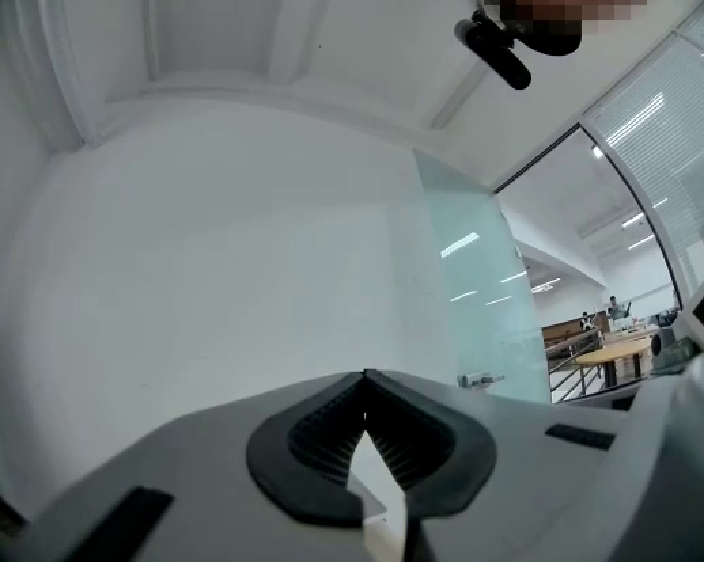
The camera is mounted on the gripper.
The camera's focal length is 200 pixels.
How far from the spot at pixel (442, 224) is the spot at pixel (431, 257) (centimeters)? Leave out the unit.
19.0
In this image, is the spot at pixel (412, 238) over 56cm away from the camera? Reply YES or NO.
YES
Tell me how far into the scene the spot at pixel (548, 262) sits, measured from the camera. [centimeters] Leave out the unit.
232.6
